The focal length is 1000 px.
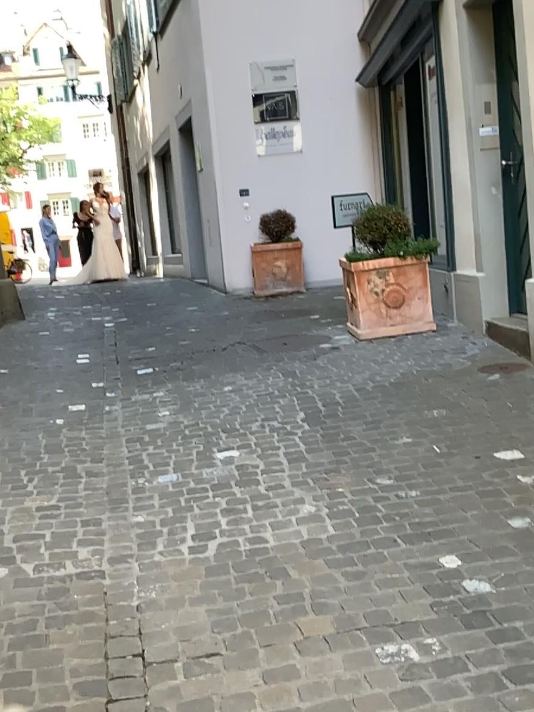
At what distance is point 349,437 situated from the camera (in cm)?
468

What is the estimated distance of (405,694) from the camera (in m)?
2.47

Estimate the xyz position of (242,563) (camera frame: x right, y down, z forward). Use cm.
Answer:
(-8, 70, 337)

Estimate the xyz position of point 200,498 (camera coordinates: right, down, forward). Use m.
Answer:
(-0.27, 0.58, 4.05)

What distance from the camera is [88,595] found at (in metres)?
3.22

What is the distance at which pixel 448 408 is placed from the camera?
5002 mm

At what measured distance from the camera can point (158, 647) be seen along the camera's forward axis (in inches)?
112

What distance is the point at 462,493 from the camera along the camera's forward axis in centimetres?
381

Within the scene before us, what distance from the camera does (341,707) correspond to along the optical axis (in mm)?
2443

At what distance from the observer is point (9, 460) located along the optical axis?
479cm

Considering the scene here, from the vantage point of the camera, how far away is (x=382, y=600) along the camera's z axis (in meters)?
2.99
